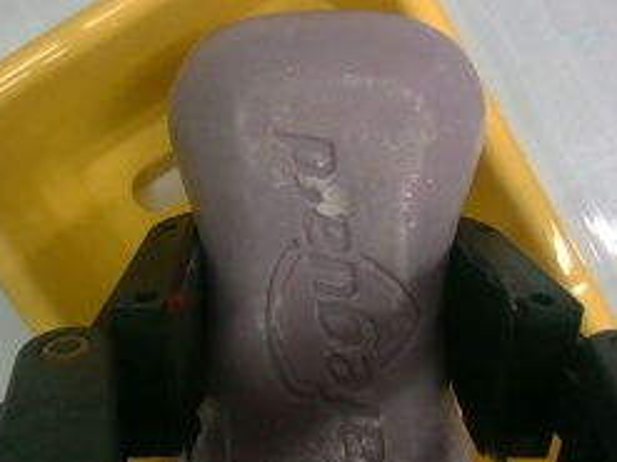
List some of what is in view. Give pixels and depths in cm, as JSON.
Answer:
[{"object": "yellow dish", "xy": [33, 191], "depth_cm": 10.4}, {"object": "soap", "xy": [323, 278], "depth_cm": 7.1}]

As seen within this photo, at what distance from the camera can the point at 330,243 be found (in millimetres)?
71

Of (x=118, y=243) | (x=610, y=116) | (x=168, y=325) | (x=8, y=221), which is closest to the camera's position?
(x=168, y=325)

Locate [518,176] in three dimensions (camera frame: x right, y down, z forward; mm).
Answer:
(38, -10, 101)

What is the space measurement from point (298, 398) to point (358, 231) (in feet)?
0.077

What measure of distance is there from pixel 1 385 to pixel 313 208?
0.101m

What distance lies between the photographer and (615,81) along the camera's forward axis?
0.453 ft

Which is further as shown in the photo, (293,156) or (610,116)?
(610,116)

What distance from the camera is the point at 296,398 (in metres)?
0.072

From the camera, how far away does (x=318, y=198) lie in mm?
71

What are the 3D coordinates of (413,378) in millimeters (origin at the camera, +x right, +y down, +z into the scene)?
(14, 20, 74)

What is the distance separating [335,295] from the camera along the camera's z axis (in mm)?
71

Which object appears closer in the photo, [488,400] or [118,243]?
[488,400]

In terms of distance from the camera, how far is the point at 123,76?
0.101 metres

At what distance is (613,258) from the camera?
14.1 centimetres

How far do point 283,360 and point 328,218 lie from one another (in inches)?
0.78

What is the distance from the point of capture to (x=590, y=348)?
69 mm
